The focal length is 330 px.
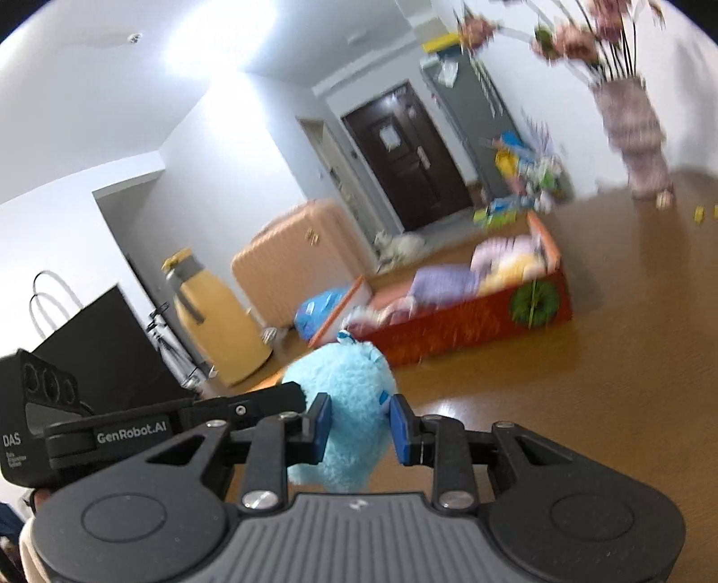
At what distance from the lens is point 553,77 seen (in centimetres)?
102.3

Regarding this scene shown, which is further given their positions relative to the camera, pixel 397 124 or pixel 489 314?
pixel 397 124

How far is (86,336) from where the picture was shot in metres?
0.450

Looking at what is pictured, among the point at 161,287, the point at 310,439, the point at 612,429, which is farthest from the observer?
the point at 161,287

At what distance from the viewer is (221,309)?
67.2 centimetres

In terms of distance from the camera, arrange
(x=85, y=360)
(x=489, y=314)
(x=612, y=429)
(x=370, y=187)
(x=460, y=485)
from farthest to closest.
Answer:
(x=370, y=187)
(x=85, y=360)
(x=489, y=314)
(x=612, y=429)
(x=460, y=485)

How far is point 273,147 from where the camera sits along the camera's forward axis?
2.690 metres

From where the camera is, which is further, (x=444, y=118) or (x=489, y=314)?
(x=444, y=118)

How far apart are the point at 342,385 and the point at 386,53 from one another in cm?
504.0

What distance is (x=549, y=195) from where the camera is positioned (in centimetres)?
179.2

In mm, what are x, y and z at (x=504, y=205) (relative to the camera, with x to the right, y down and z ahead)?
(1305, -1074, 2684)

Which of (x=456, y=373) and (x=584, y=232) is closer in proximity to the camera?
(x=456, y=373)

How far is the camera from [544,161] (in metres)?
1.696

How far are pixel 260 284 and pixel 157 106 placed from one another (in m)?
2.938

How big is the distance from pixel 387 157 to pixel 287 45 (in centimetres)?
242.0

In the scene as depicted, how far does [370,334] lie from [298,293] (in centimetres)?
42.5

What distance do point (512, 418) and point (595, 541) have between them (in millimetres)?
241

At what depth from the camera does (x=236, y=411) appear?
148 millimetres

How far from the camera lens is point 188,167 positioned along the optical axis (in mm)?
2988

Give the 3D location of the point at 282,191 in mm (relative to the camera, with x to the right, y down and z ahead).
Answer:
(-735, -1240, 2890)

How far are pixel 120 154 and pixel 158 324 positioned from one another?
78.80 inches

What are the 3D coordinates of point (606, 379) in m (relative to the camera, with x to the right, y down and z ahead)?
(0.208, 0.047, 0.223)

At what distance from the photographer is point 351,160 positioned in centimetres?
431.7
